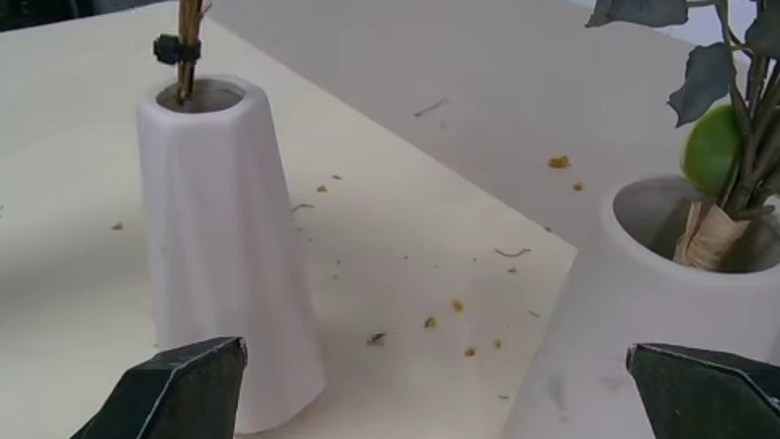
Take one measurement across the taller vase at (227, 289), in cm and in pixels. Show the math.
True size: about 14.1 cm
Edge pixels: (188, 102), (258, 432)
Size in the image = sqrt((258 - 188)^2 + (432 - 102)^2) = 337 px
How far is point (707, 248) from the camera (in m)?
0.196
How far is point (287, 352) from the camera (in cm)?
27.3
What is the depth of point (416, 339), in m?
0.350
